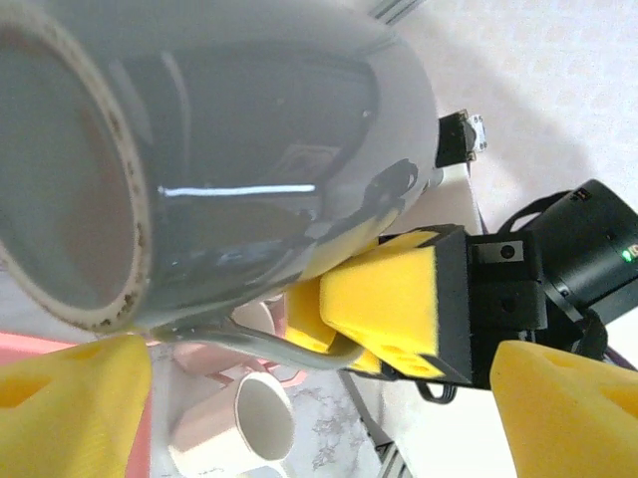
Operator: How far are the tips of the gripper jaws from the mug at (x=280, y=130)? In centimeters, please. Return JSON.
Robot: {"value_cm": 5.8}
